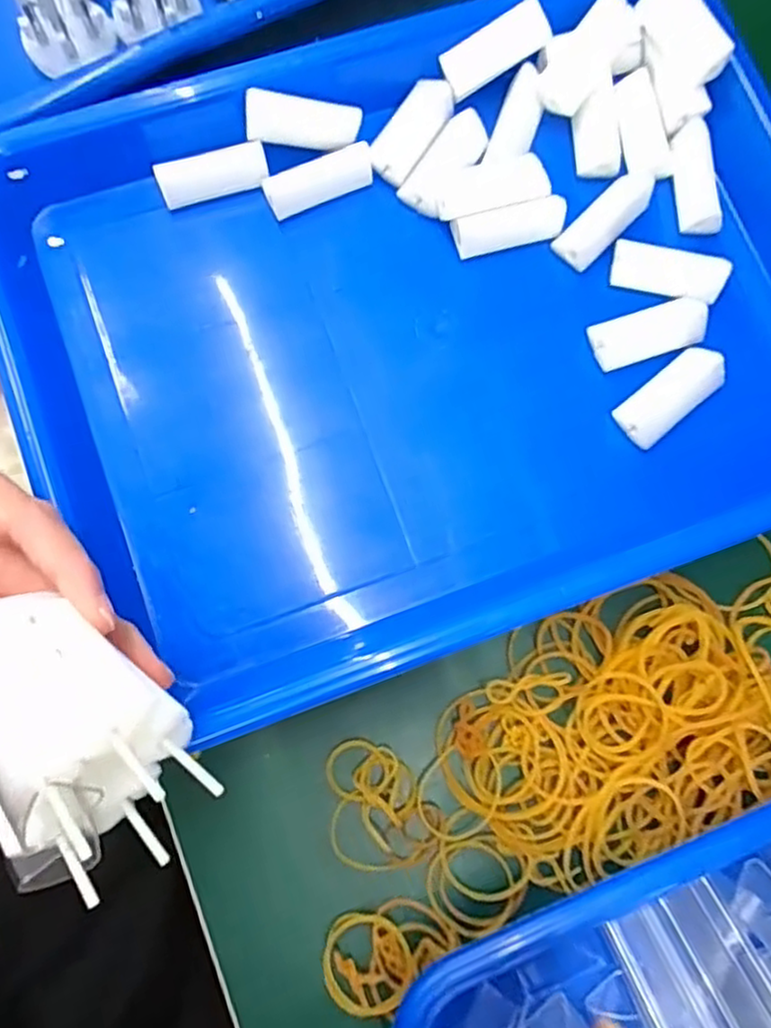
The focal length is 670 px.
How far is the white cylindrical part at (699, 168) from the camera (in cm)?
29.3
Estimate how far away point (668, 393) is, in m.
0.268
